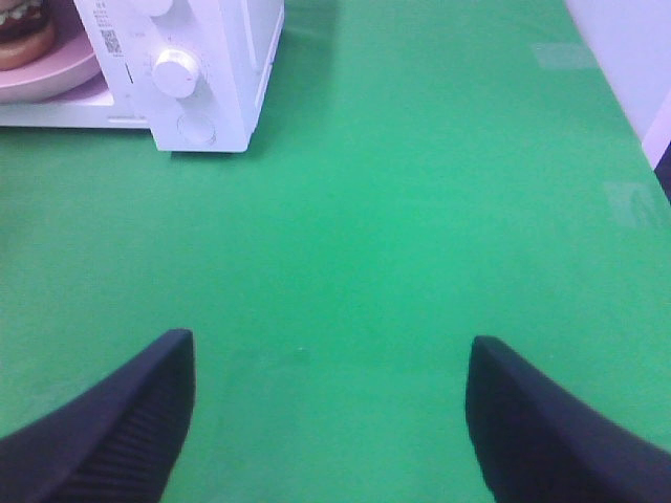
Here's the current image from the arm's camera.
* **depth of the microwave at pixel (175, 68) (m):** 0.436
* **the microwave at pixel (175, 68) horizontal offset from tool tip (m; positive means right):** -0.125
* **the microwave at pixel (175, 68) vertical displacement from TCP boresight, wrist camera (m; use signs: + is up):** 0.043
